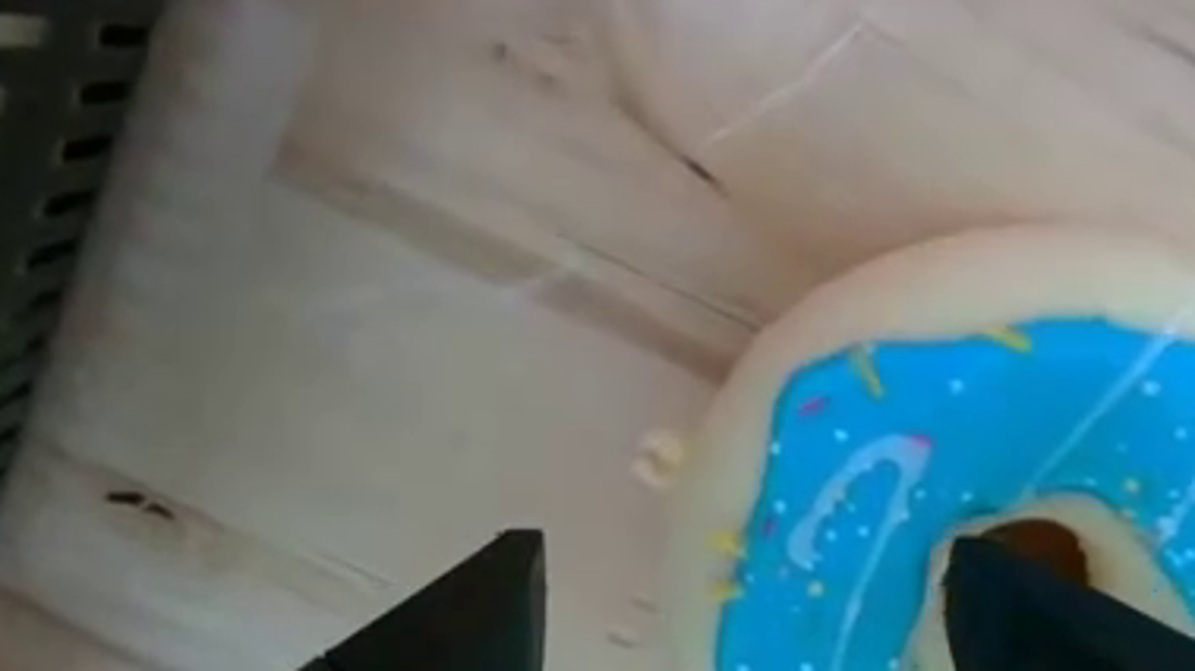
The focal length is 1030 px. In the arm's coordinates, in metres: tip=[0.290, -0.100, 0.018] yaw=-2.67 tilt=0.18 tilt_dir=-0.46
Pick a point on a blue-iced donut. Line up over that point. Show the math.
Blue-iced donut: pixel (938, 430)
Going straight down, the gripper lands at: (751, 574)
Error right in the image ≈ 0.019 m
Error up in the image ≈ 0.017 m
Image right, in the arm's axes = (cos(yaw), sin(yaw)) = (cos(-2.67), sin(-2.67)) = (-0.891, -0.454)
Image up, in the arm's axes = (-sin(yaw), cos(yaw)) = (0.454, -0.891)
Move = error right · image right + error up · image up = 0.019 · (-0.891, -0.454) + 0.017 · (0.454, -0.891) = (-0.009, -0.024) m
New position = tip + move = (0.290, -0.100) + (-0.009, -0.024) = (0.281, -0.124) m
Distance to move = √((-0.009)² + (-0.024)²) = 0.026 m
Lined up to begin with (within 0.02 m)? 0.026 ≥ 0.02, so no
